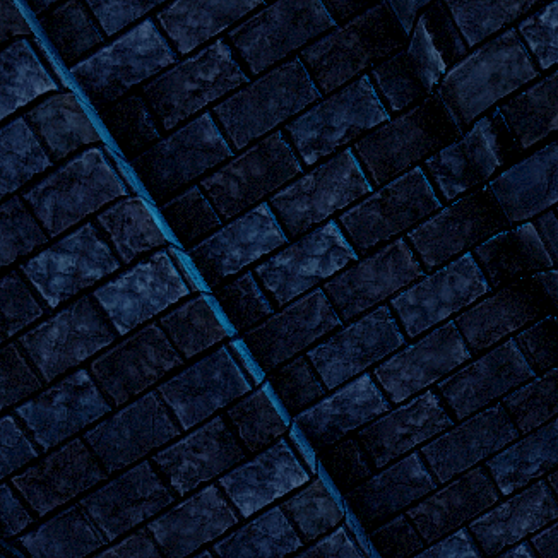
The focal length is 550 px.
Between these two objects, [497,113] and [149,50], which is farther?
[149,50]

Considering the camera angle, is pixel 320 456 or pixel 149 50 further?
pixel 149 50

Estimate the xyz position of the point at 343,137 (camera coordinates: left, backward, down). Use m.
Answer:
(-0.25, -2.14, -0.50)

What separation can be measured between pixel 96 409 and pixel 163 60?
50.0 inches

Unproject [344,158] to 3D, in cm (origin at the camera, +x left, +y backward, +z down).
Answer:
(-26, -214, -43)

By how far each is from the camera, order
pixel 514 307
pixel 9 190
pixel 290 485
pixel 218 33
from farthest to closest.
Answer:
pixel 218 33 > pixel 514 307 > pixel 9 190 > pixel 290 485

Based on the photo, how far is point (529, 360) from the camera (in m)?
2.04

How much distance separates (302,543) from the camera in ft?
5.81

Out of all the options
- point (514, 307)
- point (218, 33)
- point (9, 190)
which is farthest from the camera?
point (218, 33)

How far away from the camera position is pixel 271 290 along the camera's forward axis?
213 centimetres

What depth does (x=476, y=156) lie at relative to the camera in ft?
6.56

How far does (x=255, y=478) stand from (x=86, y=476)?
57 cm

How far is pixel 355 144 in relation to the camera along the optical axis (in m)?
2.14

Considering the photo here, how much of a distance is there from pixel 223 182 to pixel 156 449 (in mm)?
1002

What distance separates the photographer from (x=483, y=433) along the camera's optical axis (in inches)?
80.1

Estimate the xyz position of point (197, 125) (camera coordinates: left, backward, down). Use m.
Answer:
(0.28, -2.18, -0.53)

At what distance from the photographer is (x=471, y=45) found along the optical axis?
6.05 feet

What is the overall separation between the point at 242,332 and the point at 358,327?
1.47 ft

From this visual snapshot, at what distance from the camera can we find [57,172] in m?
1.90

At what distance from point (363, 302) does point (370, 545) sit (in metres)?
0.94

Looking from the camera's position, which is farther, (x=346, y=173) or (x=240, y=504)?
(x=346, y=173)

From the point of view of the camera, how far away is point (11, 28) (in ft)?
6.38

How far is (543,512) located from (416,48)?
1.81 m
